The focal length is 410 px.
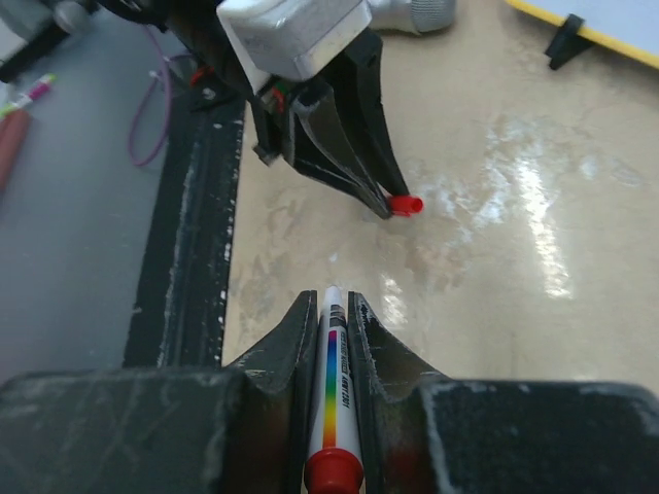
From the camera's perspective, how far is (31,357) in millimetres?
446

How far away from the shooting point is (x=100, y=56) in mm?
683

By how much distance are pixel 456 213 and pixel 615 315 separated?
12.5 cm

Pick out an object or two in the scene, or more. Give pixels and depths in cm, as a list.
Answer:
- marker (333, 381): 10.2 cm

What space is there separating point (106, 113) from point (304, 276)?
459 millimetres

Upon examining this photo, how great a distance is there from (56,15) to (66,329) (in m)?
0.601

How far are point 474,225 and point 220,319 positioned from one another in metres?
0.231

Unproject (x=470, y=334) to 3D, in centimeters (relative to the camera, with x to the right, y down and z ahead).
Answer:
(9.0, 5.6, 27.6)

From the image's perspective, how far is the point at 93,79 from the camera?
25.94 inches

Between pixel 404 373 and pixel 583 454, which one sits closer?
pixel 583 454

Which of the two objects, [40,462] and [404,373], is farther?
[404,373]

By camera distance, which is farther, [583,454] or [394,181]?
[394,181]

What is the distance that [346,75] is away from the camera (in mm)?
222

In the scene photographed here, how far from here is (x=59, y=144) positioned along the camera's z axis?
2.022 ft

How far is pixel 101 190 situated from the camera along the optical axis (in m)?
0.519

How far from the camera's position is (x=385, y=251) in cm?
32.7

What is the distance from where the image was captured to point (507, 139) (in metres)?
0.322

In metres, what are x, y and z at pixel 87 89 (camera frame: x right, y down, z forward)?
(-0.409, -0.268, 0.653)
